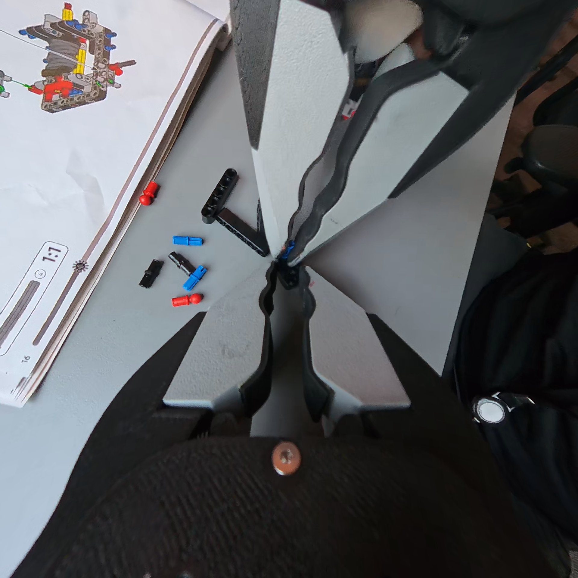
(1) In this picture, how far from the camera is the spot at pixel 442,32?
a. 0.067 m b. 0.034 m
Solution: a. 0.067 m
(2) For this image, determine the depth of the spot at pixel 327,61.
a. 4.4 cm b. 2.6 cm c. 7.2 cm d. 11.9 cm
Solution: c. 7.2 cm
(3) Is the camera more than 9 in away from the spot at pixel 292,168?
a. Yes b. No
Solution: b. No
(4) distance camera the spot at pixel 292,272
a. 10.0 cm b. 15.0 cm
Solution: b. 15.0 cm
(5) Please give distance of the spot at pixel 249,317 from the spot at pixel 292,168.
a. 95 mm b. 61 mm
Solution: b. 61 mm
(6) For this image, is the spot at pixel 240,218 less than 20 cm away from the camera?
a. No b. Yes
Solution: b. Yes
